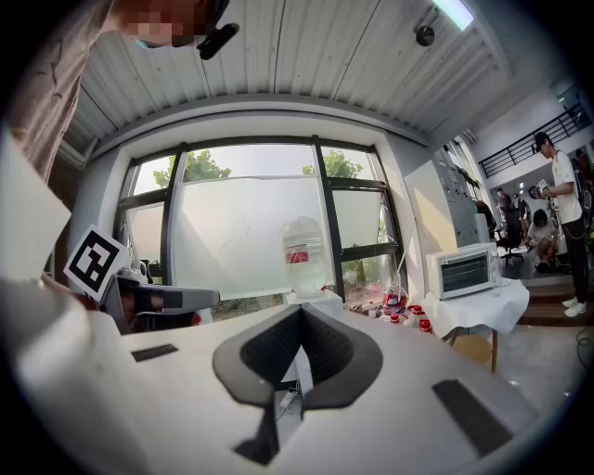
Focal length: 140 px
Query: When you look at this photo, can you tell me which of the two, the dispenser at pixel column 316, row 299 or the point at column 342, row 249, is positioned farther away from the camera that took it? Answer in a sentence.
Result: Of the pair the dispenser at pixel column 316, row 299 and the point at column 342, row 249, the one farther out is the point at column 342, row 249.
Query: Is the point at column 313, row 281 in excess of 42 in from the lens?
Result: nope
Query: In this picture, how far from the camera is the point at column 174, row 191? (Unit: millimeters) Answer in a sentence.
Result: The point at column 174, row 191 appears at a camera distance of 1196 mm.
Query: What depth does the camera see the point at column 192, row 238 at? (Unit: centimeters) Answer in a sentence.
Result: The camera sees the point at column 192, row 238 at a depth of 120.7 cm.
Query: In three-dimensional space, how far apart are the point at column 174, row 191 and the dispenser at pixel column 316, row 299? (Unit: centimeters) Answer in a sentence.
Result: A straight line from the point at column 174, row 191 to the dispenser at pixel column 316, row 299 would be 173.5 cm long.
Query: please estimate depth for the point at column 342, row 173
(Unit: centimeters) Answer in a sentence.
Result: From the viewpoint of this photo, the point at column 342, row 173 is 167.1 cm away.
